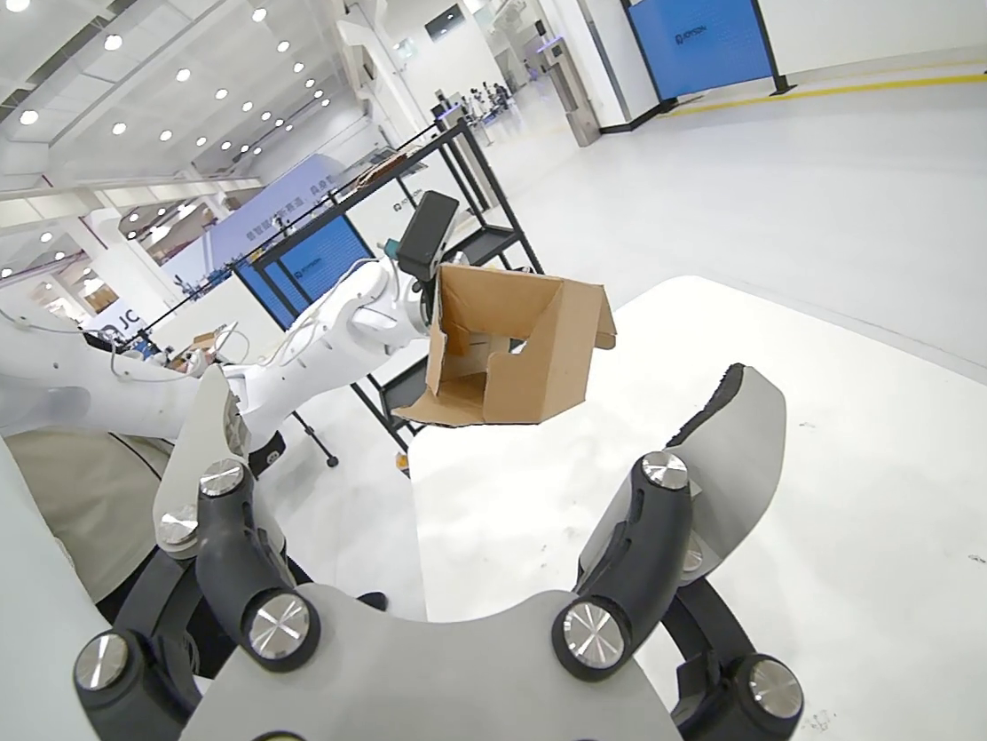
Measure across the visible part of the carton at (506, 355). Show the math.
Actual size ≈ 8.7 cm
Endpoints: (498, 424), (517, 272)
Size in pixels = √((517 - 498)² + (424 - 272)²) = 153 px
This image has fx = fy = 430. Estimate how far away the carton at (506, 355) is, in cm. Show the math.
Distance from the camera = focal length × actual size / size in pixels = 430 × 8.7 / 153 = 24.5 cm
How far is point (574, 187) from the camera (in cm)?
390.5
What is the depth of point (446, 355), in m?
0.273
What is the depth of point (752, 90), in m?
3.206
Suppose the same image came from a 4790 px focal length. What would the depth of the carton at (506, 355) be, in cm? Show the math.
Distance from the camera = focal length × actual size / size in pixels = 4790 × 8.7 / 153 = 272.4 cm
